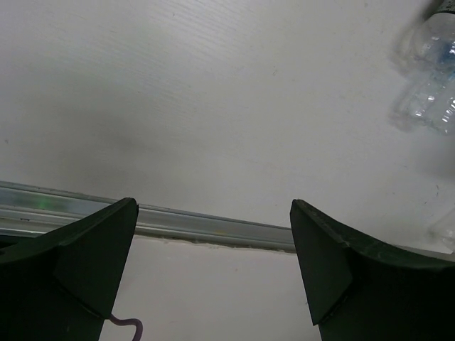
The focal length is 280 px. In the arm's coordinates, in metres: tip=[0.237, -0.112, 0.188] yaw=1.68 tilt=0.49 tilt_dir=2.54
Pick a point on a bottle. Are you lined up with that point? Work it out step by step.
Bottle: at (427, 102)
Where the gripper would land: (163, 110)
Gap right in the image ≈ 0.367 m
Gap up in the image ≈ -0.019 m (as if seen from straight overhead; perspective puts the point's pixel above the landing spot)
Image right, in the arm's axes = (cos(yaw), sin(yaw)) = (cos(1.68), sin(1.68)) = (-0.109, 0.994)
Image up, in the arm's axes = (-sin(yaw), cos(yaw)) = (-0.994, -0.109)
Move = gap right * image right + gap up * image up = 0.367 * (-0.109, 0.994) + (-0.019) * (-0.994, -0.109) = (-0.021, 0.367) m
Target = tip + move = (0.237, -0.112) + (-0.021, 0.367) = (0.216, 0.255) m
Length of the move = sqrt((-0.021)^2 + 0.367^2) = 0.368 m
Lined up (within 0.02 m)? 0.368 >= 0.02, so no
